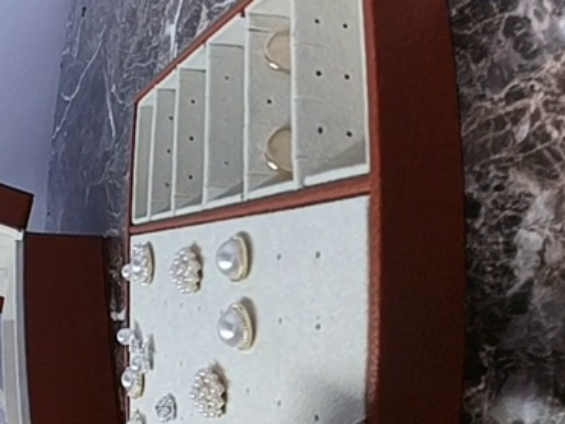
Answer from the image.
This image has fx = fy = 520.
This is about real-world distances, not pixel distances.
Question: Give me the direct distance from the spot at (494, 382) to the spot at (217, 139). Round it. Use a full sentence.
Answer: The straight-line distance between the spot at (494, 382) and the spot at (217, 139) is 9 cm.

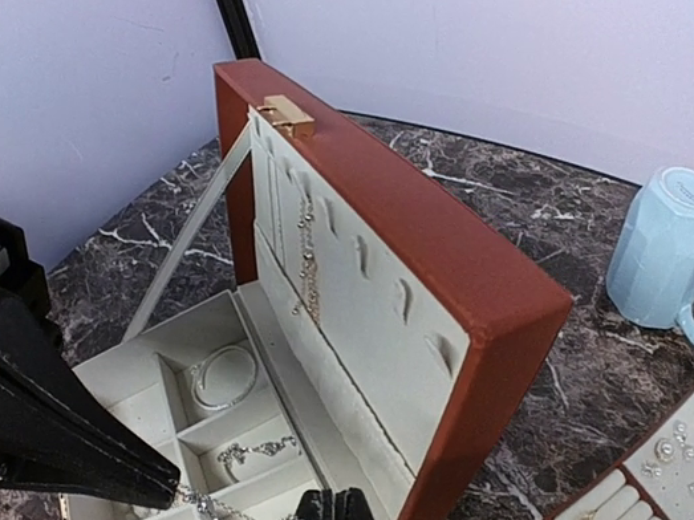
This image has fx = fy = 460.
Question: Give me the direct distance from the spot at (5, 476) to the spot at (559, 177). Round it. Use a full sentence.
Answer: The straight-line distance between the spot at (5, 476) and the spot at (559, 177) is 51 cm.

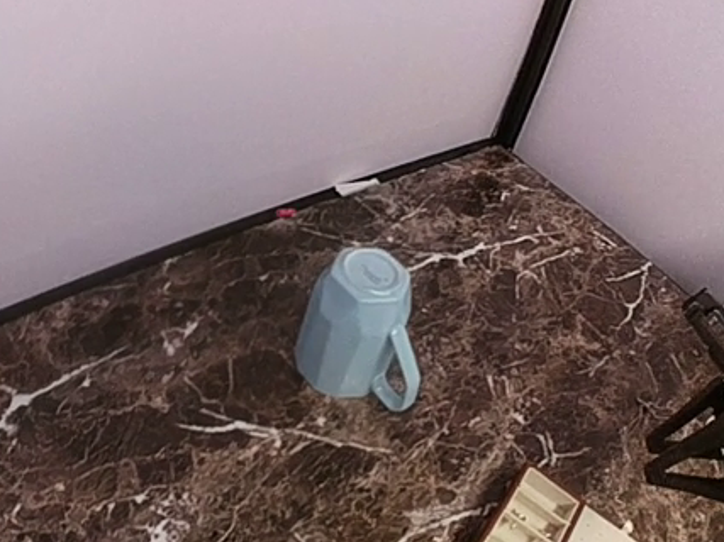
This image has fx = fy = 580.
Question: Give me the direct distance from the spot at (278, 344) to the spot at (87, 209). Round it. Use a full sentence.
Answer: The straight-line distance between the spot at (278, 344) and the spot at (87, 209) is 21 cm.

